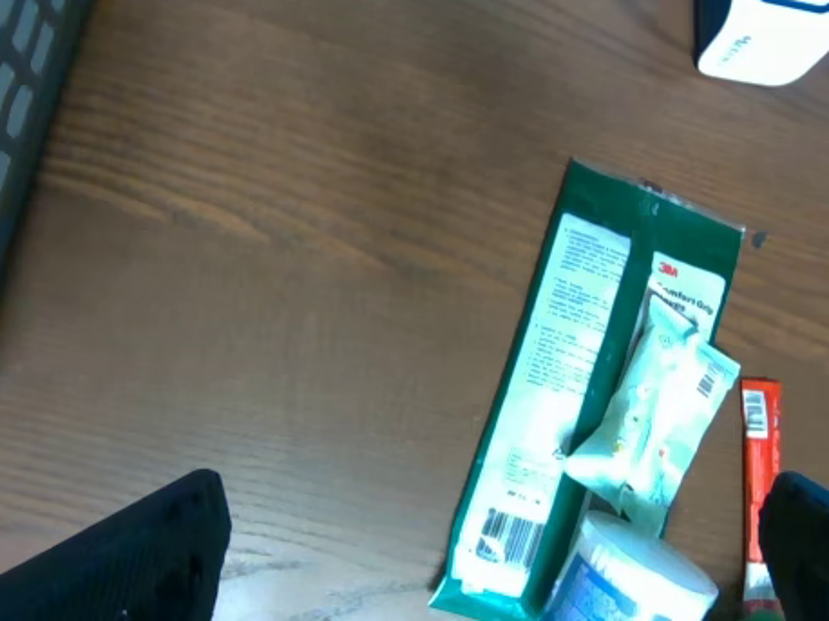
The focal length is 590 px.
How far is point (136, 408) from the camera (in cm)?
33.4
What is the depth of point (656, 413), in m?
0.366
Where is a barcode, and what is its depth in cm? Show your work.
Pixel: (511, 533)
Edge pixels: (482, 532), (536, 548)
Span in pixels = sqrt((536 - 482)**2 + (548 - 532)**2) = 56 px
Real span ~ 3.5 cm
Depth = focal length * real span / span in pixels = 590 * 3.5 / 56 = 36.9 cm
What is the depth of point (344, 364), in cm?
36.4
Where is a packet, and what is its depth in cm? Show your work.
Pixel: (632, 458)
Edge pixels: (611, 504), (695, 327)
Span in pixels = sqrt((695 - 611)**2 + (504 - 327)**2) = 196 px
Real span ~ 12.8 cm
Depth = focal length * real span / span in pixels = 590 * 12.8 / 196 = 38.5 cm
